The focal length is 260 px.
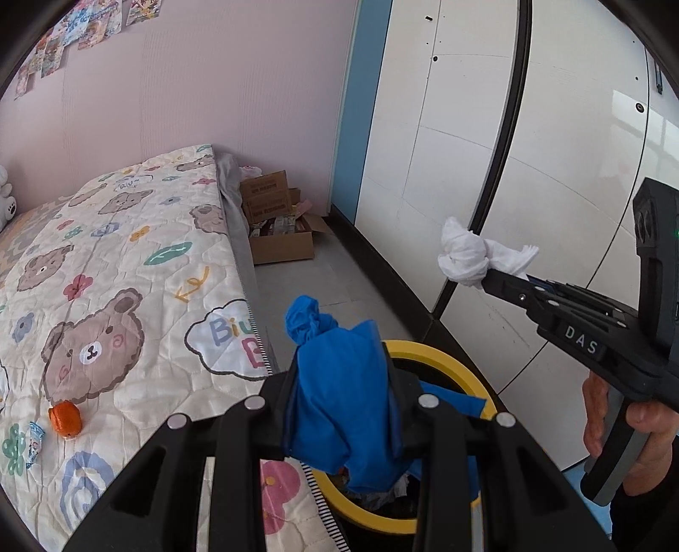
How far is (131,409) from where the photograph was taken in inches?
7.88

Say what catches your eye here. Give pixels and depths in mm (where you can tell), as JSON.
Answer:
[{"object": "white wardrobe", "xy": [446, 148], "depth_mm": 733}, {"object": "bear-print quilt", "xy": [106, 263]}]

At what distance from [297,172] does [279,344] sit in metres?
1.089

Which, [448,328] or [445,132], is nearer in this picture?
[445,132]

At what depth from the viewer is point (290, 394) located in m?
0.084

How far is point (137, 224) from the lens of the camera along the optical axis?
52.6 cm

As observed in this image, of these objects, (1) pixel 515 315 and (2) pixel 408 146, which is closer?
(1) pixel 515 315

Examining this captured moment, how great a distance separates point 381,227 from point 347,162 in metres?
0.513

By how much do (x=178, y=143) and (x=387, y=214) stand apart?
1240 mm

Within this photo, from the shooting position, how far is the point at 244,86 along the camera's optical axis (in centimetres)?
104.5

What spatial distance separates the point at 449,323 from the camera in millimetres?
885

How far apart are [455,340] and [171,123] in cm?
175.6

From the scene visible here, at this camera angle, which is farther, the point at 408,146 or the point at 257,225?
the point at 257,225

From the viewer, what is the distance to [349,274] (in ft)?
4.694

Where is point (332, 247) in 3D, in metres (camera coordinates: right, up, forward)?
(-0.045, 0.257, 1.623)

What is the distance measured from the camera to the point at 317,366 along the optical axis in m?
0.094

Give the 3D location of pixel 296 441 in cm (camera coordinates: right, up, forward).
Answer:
(-1.5, -5.2, 7.7)

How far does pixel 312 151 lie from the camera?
1.463m
